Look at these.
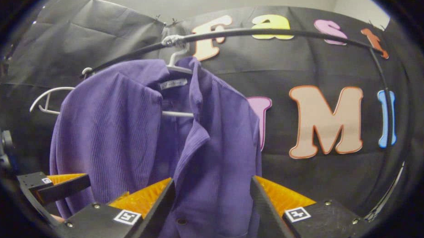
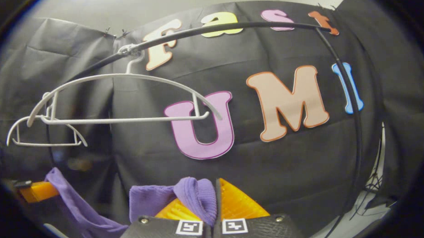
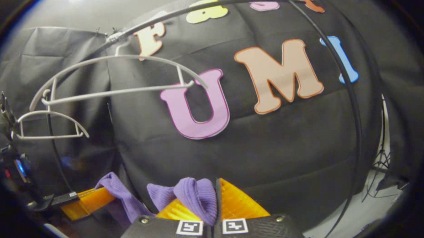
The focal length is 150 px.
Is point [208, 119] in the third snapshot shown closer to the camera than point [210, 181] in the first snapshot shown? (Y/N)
N
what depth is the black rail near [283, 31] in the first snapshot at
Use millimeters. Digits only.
206
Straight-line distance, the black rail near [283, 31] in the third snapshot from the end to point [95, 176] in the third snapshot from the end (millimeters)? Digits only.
426
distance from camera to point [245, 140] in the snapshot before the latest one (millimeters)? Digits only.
547
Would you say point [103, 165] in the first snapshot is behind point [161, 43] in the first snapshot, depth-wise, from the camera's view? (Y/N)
N
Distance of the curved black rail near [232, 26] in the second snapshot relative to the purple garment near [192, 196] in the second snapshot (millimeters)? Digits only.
328
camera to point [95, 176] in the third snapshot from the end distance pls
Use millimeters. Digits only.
149
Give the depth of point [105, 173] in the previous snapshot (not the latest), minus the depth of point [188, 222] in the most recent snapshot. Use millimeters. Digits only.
447
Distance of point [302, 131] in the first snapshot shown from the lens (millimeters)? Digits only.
447
